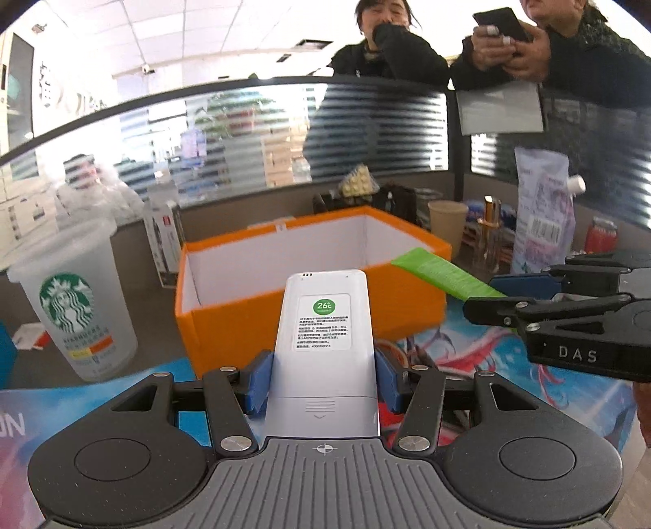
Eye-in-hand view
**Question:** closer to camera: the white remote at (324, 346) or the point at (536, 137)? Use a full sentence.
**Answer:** Of the two, the white remote at (324, 346) and the point at (536, 137), the one nearest the camera is the white remote at (324, 346).

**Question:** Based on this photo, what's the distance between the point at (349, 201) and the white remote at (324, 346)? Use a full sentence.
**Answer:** A string stretched from the point at (349, 201) to the white remote at (324, 346) would measure 18.4 inches.

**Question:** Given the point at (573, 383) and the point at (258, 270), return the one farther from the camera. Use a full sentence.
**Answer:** Of the point at (573, 383) and the point at (258, 270), the one farther from the camera is the point at (258, 270).

